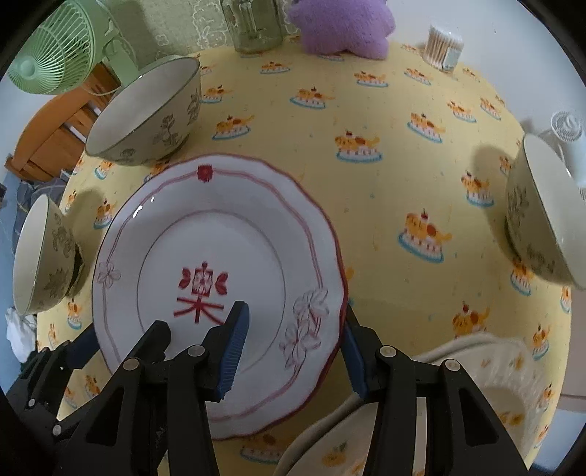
Depth comparison of pixel x=409, y=371 and pixel x=416, y=211: the farther is pixel x=416, y=211.
The Euclidean distance from pixel x=409, y=371 to pixel x=374, y=115 measures 20 cm.
The estimated depth of pixel x=154, y=209 from the camera is 14 cm.
From pixel x=154, y=209 to pixel x=199, y=281 it is 6 cm.
